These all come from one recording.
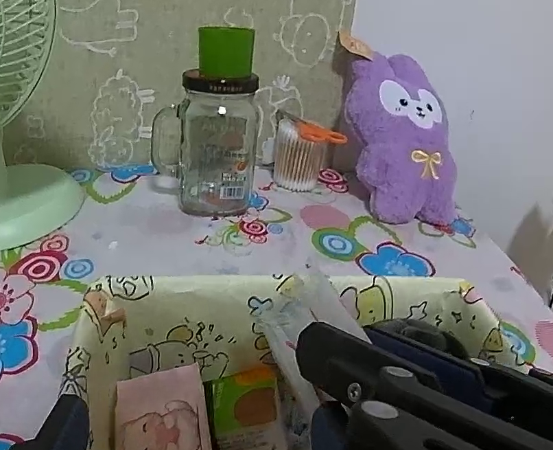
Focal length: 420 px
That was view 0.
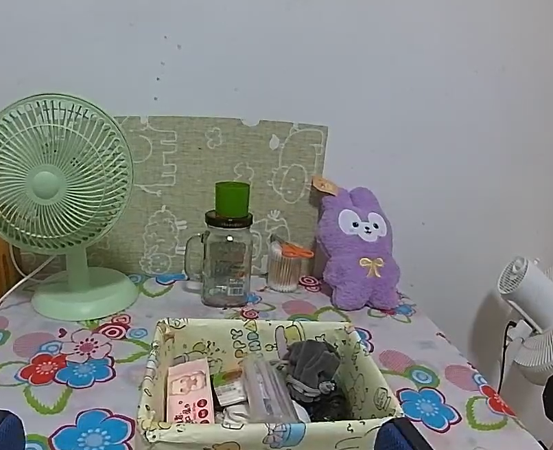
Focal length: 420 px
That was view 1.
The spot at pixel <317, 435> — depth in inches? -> 10.4 inches
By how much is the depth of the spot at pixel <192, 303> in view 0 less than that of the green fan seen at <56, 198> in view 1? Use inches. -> 11.3 inches
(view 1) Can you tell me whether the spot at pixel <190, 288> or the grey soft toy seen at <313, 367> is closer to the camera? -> the grey soft toy seen at <313, 367>
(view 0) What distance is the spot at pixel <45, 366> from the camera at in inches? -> 9.2 inches
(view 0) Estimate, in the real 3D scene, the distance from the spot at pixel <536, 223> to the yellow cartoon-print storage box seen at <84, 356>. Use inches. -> 35.0 inches
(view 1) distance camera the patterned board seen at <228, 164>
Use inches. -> 28.9 inches
